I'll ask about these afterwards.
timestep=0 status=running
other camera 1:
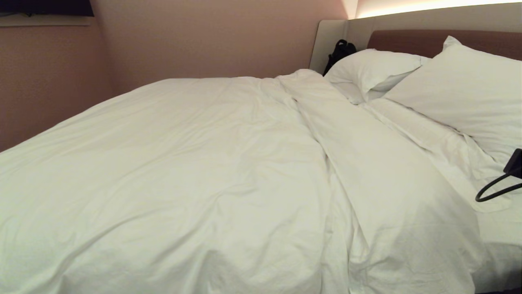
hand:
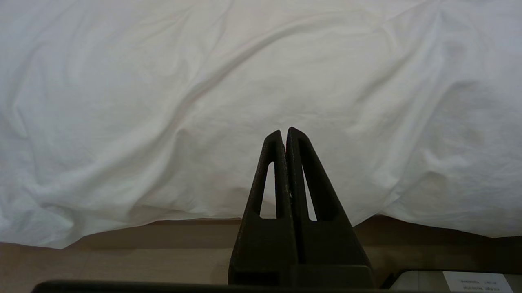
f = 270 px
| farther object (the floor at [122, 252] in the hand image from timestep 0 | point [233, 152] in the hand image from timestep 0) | the floor at [122, 252] in the hand image from timestep 0 |
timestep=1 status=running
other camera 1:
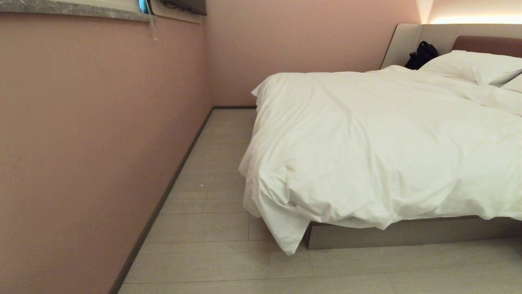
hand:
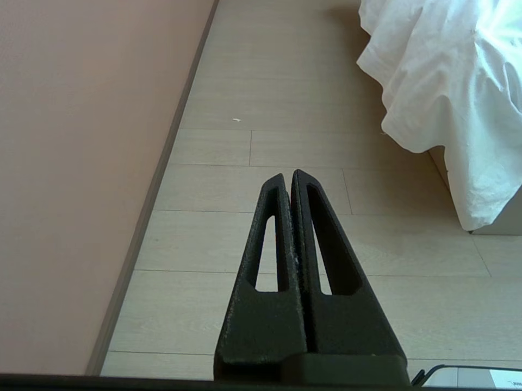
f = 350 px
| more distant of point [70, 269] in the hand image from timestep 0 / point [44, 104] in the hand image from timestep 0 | point [70, 269] in the hand image from timestep 0 |
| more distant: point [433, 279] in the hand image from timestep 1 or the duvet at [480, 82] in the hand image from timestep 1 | point [433, 279] in the hand image from timestep 1 |
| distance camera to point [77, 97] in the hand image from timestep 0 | 30.6 cm |
